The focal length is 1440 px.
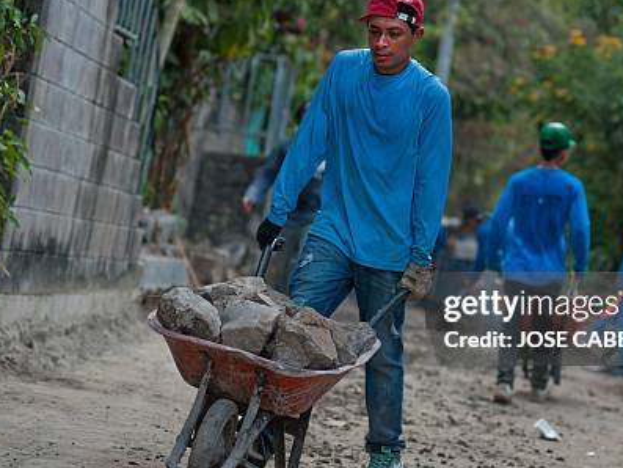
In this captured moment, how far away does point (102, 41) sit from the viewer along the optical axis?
926cm

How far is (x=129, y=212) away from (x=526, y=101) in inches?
498

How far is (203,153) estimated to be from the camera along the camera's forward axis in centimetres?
1714

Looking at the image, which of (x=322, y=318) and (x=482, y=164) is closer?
(x=322, y=318)

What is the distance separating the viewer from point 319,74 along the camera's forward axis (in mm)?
18567

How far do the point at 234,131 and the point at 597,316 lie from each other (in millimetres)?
7449

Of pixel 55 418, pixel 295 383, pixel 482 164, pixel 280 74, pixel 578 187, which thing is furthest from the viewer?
pixel 482 164

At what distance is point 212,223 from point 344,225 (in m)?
11.2

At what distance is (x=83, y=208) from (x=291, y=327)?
443 cm

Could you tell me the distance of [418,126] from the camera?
6033 mm

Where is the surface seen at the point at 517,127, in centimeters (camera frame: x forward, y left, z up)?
(2955, -423, 218)

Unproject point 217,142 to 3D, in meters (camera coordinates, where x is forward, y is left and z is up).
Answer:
(17.93, 1.17, 1.14)

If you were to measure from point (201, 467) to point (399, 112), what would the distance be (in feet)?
5.69

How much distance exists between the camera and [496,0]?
958 inches

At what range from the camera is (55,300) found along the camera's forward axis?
8969 mm

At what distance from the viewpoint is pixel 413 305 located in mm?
20977

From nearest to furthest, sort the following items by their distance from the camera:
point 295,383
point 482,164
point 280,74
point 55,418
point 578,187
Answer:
point 295,383, point 55,418, point 578,187, point 280,74, point 482,164

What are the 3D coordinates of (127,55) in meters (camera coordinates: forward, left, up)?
(10.28, 1.31, 1.27)

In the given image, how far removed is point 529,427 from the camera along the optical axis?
942 centimetres

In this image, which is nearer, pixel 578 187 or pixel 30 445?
pixel 30 445

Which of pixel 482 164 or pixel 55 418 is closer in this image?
pixel 55 418

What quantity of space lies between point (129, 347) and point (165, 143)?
367 cm

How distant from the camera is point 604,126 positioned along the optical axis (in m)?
19.8
